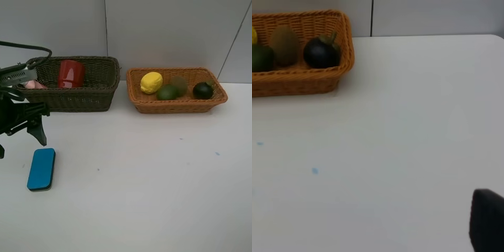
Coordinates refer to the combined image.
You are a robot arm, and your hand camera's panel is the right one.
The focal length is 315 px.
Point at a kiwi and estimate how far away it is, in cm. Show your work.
Pixel: (284, 45)
Edge pixels: (279, 26), (289, 65)
Size in pixels = sqrt((289 - 279)^2 + (65 - 26)^2) = 40 px
Physical size ≈ 7.3 cm
Distance = focal length * physical size / size in pixels = 315 * 7.3 / 40 = 57.5 cm
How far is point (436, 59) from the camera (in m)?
0.636
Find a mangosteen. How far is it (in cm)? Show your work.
Pixel: (322, 51)
Edge pixels: (303, 57), (340, 47)
Size in pixels = sqrt((340 - 303)^2 + (57 - 47)^2) = 38 px
Physical size ≈ 6.8 cm
Distance = focal length * physical size / size in pixels = 315 * 6.8 / 38 = 56.4 cm
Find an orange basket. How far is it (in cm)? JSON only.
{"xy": [267, 86], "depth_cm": 53.5}
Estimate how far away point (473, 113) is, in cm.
52.9
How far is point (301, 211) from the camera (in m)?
0.414
